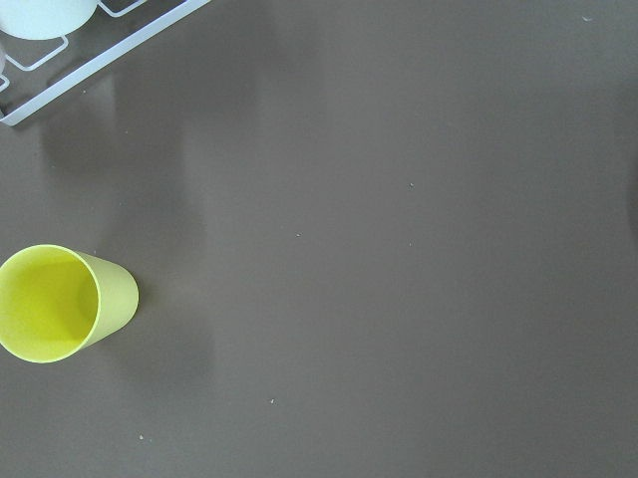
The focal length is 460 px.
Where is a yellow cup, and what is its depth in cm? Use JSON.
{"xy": [65, 298], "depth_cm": 35.8}
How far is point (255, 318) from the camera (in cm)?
37.1
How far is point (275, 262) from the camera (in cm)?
37.3
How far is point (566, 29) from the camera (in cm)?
37.8
